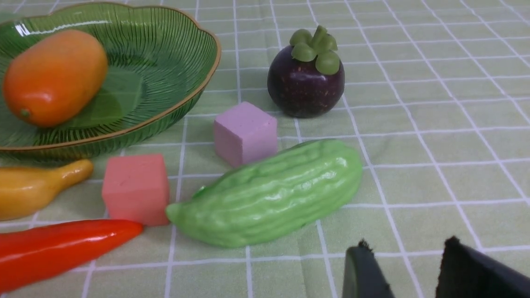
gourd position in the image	<269, 191>
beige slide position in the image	Not in frame
